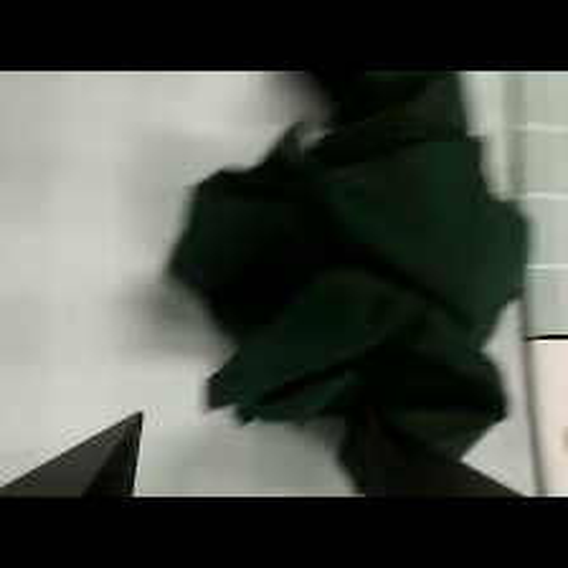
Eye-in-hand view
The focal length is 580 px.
Input: What's the camera's distance to point 44,310 in centimetres?
Output: 33.9 cm
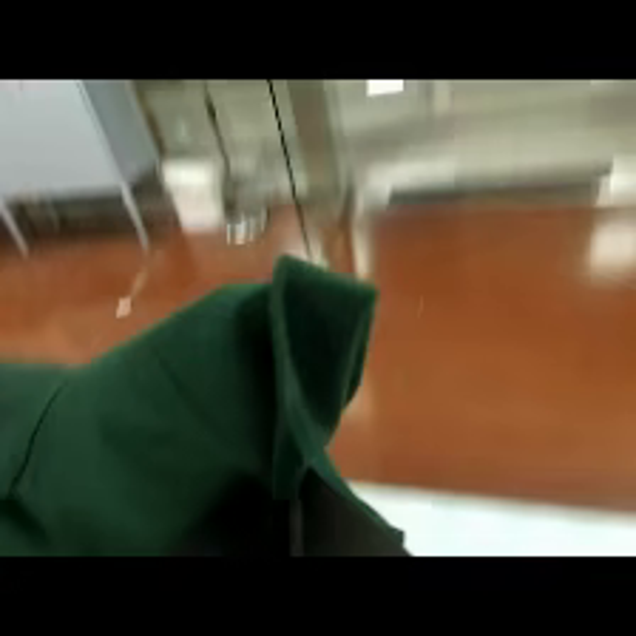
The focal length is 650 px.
Input: What's the camera's distance to point 430,501 in centimetres?
Output: 82.9 cm
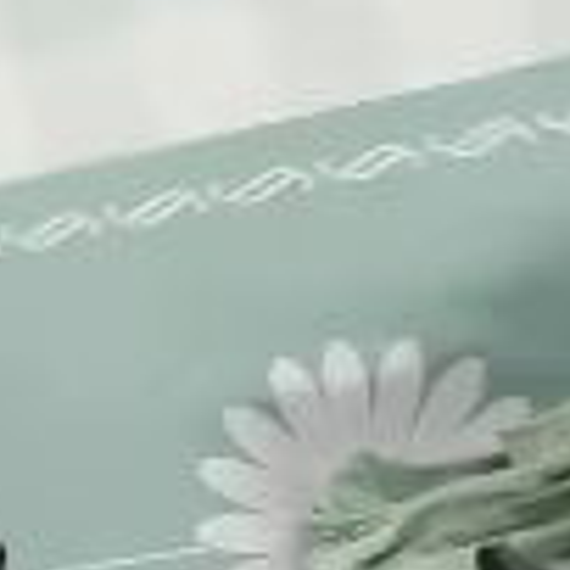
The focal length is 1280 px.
Input: What's the camera's distance to point 136,58 in centimetres?
Output: 43.5 cm
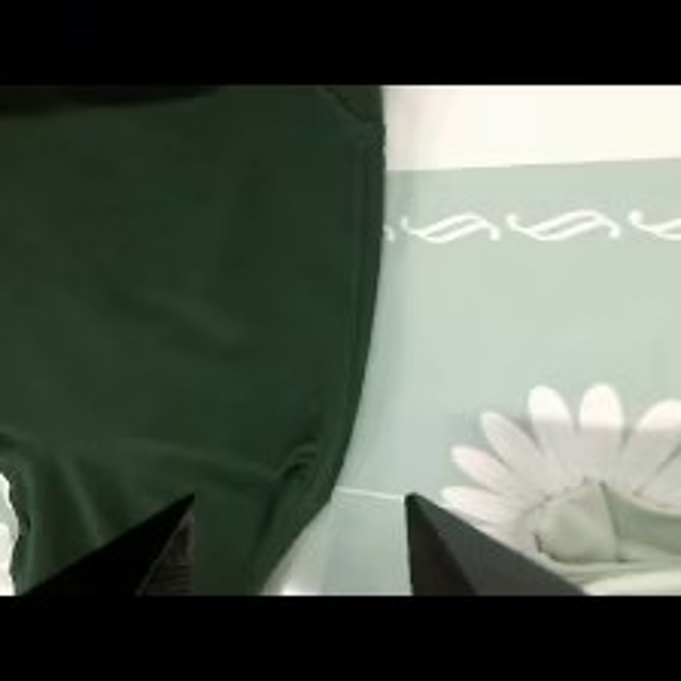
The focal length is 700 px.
Input: What's the camera's distance to point 235,366 in centimetres?
Output: 31.5 cm
